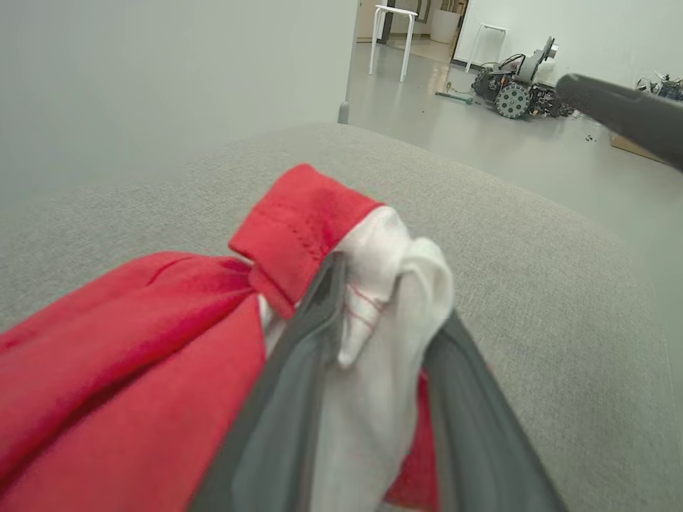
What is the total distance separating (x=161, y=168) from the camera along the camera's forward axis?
33.8 centimetres

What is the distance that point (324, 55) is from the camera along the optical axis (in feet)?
2.826

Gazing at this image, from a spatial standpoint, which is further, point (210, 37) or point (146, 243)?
point (210, 37)

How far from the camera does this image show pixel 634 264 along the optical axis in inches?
13.12

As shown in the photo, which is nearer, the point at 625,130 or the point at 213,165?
the point at 625,130

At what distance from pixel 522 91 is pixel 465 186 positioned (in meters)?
2.637

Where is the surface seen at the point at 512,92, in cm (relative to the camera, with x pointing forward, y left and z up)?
(248.4, -128.7, 123.1)

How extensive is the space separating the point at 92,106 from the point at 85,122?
0.027 metres

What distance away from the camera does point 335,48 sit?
0.876m

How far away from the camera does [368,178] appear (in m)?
0.376

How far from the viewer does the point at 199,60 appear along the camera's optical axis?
613 mm

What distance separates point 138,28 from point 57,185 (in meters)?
0.264

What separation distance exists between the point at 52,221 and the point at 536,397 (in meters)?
0.335

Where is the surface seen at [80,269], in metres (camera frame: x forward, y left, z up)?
(0.213, 0.154, -0.008)

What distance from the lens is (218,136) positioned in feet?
2.361

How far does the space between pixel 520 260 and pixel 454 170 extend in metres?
0.184

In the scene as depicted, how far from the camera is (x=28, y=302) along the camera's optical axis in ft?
0.615

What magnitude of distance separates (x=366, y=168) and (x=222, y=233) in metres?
0.201

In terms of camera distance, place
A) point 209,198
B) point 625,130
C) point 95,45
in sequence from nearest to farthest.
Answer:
point 625,130 → point 209,198 → point 95,45

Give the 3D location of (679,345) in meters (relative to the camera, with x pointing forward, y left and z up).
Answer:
(0.770, -0.813, -0.219)

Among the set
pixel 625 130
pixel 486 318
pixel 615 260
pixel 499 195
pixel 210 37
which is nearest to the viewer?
pixel 625 130

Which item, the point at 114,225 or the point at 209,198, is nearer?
the point at 114,225

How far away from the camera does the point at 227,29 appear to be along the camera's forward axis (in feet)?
2.050
